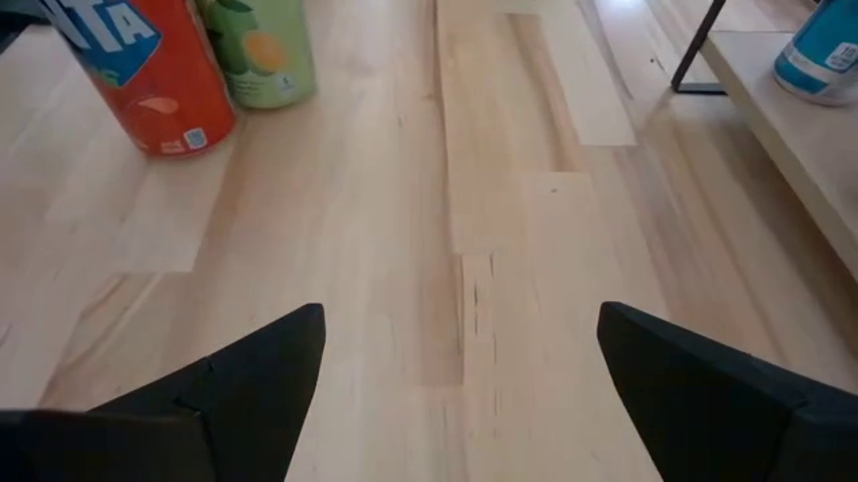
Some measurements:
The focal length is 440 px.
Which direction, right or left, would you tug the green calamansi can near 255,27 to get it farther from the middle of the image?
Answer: Left
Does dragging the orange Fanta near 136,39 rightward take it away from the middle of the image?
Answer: No
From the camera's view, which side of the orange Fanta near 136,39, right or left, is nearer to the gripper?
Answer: Right
